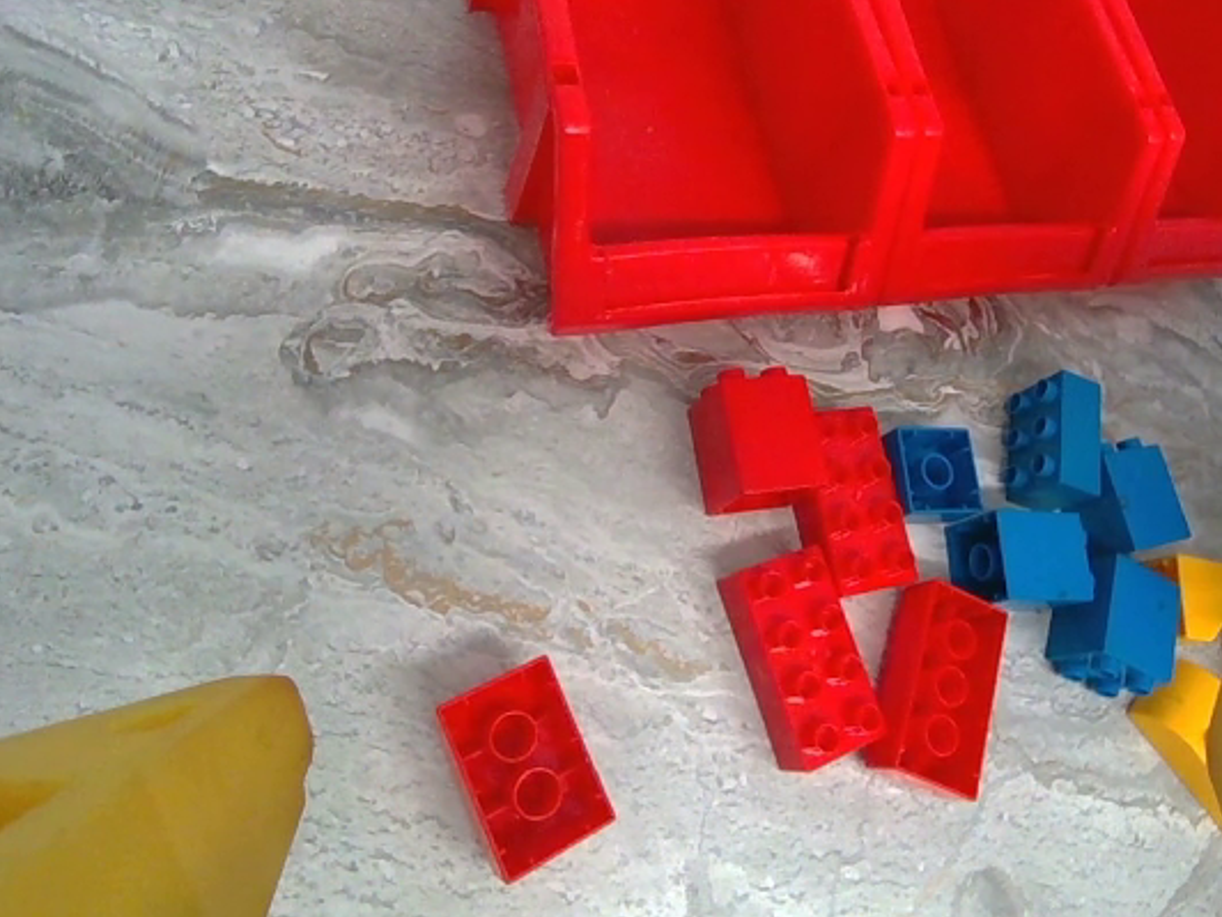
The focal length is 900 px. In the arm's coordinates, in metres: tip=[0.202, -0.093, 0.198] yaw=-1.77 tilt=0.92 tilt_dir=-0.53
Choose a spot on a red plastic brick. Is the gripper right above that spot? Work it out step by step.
Red plastic brick: at (534, 791)
Spot straight below the gripper: (497, 751)
Gap right in the image ~ 0.010 m
Gap up in the image ~ -0.009 m
Image right, in the arm's axes = (cos(yaw), sin(yaw)) = (cos(-1.77), sin(-1.77)) = (-0.198, -0.980)
Image up, in the arm's axes = (-sin(yaw), cos(yaw)) = (0.980, -0.198)
Move = gap right * image right + gap up * image up = 0.010 * (-0.198, -0.980) + (-0.009) * (0.980, -0.198) = (-0.011, -0.008) m
Target = tip + move = (0.202, -0.093) + (-0.011, -0.008) = (0.191, -0.101) m
Distance to move = sqrt((-0.011)**2 + (-0.008)**2) = 0.014 m
Lined up (within 0.02 m)? 0.014 < 0.02, so yes
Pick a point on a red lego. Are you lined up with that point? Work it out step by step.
Red lego: at (942, 653)
Spot straight below the gripper: (497, 751)
Gap right in the image ~ 0.141 m
Gap up in the image ~ 0.033 m
Image right, in the arm's axes = (cos(yaw), sin(yaw)) = (cos(-1.77), sin(-1.77)) = (-0.198, -0.980)
Image up, in the arm's axes = (-sin(yaw), cos(yaw)) = (0.980, -0.198)
Move = gap right * image right + gap up * image up = 0.141 * (-0.198, -0.980) + 0.033 * (0.980, -0.198) = (0.004, -0.145) m
Target = tip + move = (0.202, -0.093) + (0.004, -0.145) = (0.206, -0.238) m
Distance to move = sqrt(0.004**2 + (-0.145)**2) = 0.145 m
Lined up (within 0.02 m)? 0.145 >= 0.02, so no
